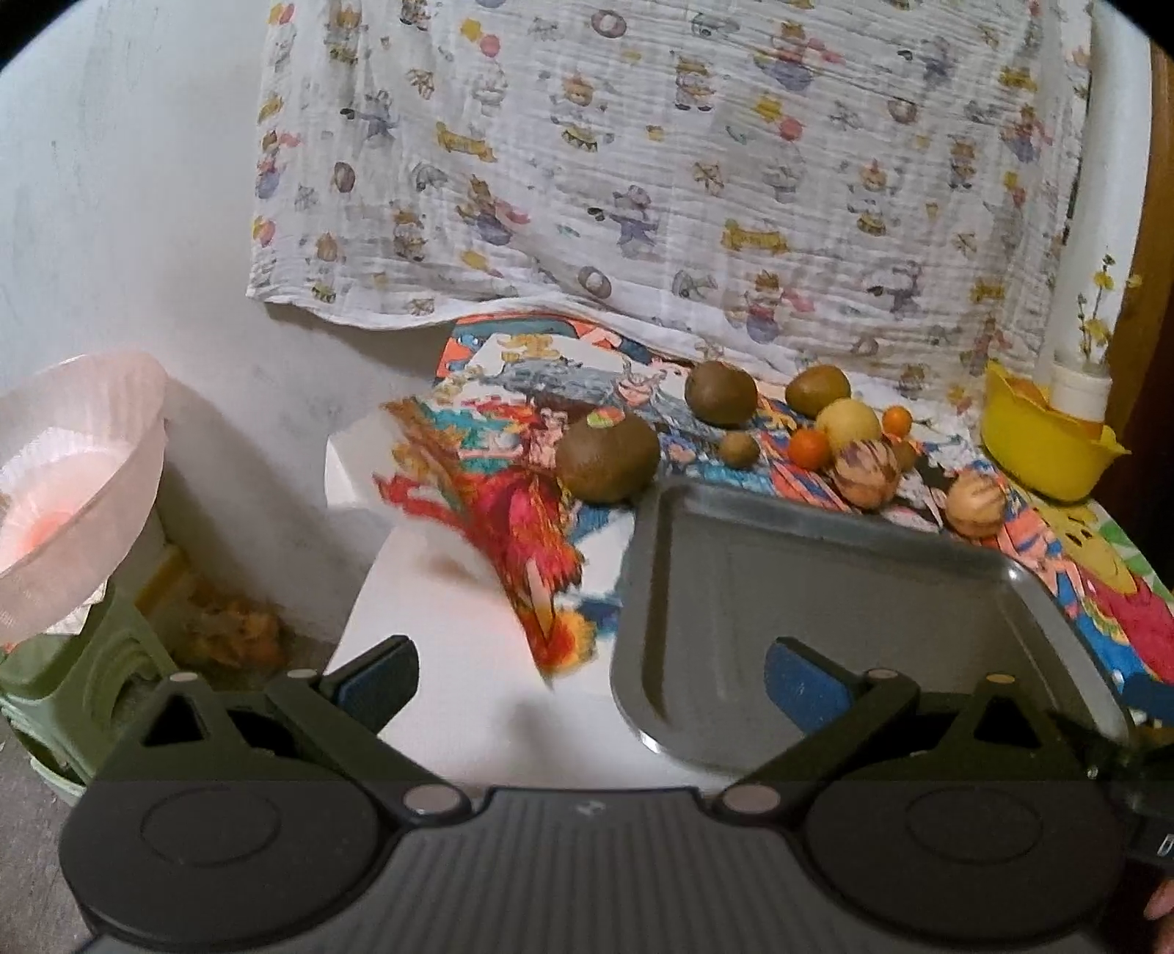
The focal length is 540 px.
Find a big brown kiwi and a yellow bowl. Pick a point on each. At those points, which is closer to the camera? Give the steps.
Big brown kiwi: pixel (607, 459), depth ≈ 29.7 cm
Yellow bowl: pixel (1043, 448), depth ≈ 43.4 cm
Compare the depths: 29.7 < 43.4
Answer: big brown kiwi
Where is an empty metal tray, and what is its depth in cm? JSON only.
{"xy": [822, 588], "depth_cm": 28.1}
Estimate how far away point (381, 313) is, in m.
0.545
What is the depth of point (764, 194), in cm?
46.0
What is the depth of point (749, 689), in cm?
21.5
